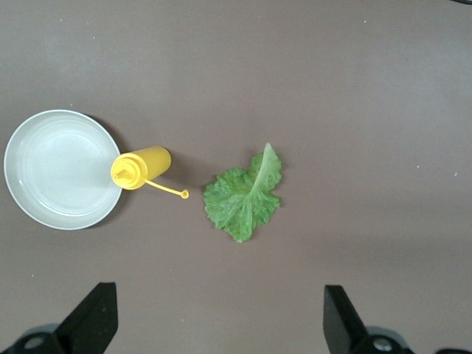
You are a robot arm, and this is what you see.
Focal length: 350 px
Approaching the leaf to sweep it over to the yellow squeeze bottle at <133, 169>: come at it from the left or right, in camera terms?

Right

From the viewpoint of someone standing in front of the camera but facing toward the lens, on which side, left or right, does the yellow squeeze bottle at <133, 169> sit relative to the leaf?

Right

